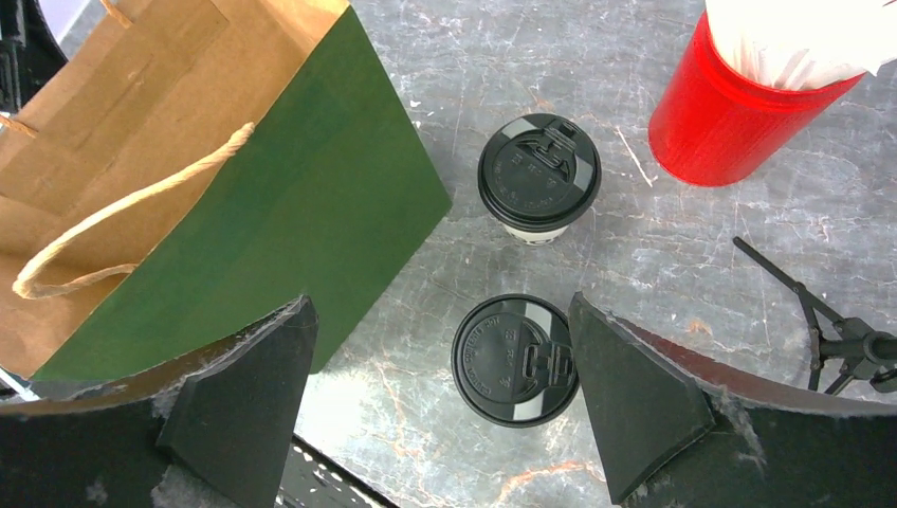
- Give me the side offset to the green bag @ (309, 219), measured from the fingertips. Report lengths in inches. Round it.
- 3 inches to the left
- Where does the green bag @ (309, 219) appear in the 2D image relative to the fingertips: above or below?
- above
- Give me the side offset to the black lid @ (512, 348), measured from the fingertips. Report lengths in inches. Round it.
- 2 inches to the right
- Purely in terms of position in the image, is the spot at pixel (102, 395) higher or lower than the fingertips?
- lower
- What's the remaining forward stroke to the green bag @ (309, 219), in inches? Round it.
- about 4 inches
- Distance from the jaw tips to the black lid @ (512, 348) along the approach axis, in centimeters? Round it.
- about 6 centimeters
